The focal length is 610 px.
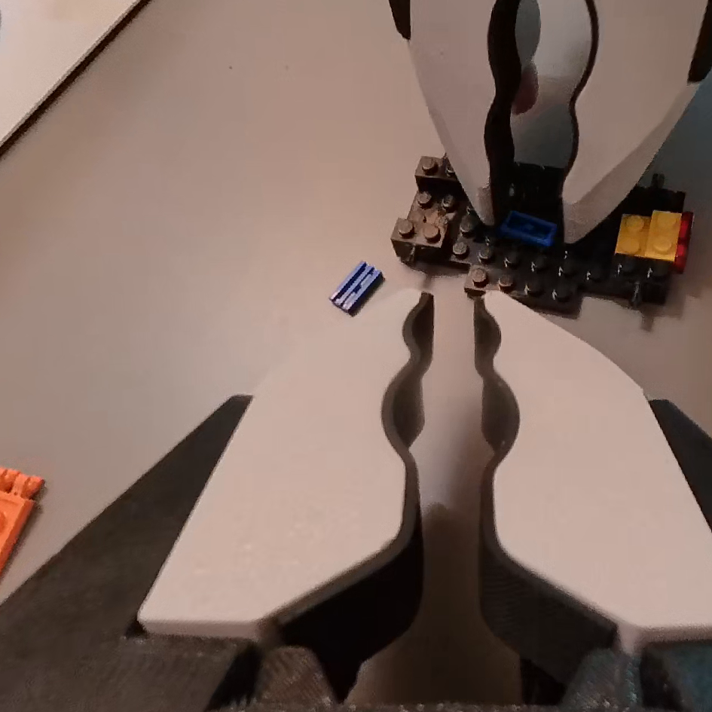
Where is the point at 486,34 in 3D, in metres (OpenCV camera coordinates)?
(0.032, -0.076, 0.138)

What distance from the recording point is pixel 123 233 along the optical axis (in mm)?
222

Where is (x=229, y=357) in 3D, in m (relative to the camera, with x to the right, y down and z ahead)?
(-0.035, 0.000, 0.190)

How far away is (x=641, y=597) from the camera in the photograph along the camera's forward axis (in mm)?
62

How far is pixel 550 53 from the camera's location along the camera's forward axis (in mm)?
207

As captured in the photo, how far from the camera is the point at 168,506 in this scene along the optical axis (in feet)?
0.264

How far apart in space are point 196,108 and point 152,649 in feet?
0.708

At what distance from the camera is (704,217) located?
0.165m

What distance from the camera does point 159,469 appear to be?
0.284ft

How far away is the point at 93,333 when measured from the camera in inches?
8.16

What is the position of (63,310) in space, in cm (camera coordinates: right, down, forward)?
(-9.0, -1.5, 21.4)

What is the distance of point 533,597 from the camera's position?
0.217 ft

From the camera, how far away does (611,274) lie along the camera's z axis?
0.522ft
